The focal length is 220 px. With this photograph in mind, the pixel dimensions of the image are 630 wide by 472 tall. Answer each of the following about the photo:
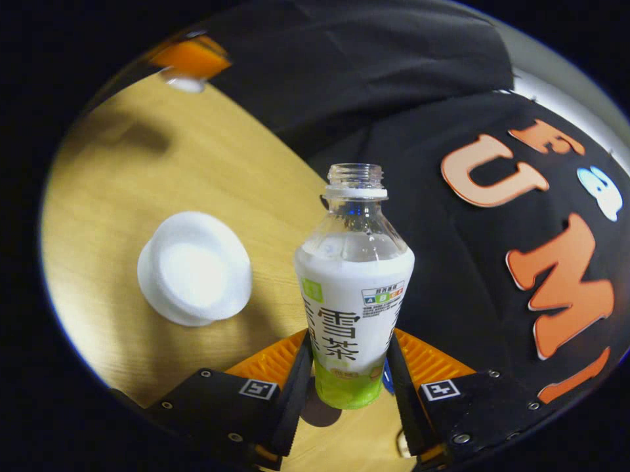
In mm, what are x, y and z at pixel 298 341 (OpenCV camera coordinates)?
(-13, 76, 120)

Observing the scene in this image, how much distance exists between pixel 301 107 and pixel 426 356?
0.92 meters

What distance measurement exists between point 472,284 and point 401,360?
0.45m

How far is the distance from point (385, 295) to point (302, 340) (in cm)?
7.4

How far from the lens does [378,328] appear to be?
0.277 feet

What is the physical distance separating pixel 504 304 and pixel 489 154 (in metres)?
0.55

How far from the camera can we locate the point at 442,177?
54.5 cm

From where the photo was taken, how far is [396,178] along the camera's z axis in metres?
0.65

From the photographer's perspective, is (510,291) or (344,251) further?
(510,291)

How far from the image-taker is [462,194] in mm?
485

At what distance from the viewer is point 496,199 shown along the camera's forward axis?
16.22 inches

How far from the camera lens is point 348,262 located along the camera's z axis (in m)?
0.08

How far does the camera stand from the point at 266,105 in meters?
0.76

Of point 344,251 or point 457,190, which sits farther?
point 457,190

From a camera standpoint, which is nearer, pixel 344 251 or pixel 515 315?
pixel 344 251

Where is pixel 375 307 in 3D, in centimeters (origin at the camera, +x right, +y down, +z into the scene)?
(2.4, 3.3, 7.8)

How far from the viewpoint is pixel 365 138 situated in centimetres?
81.8
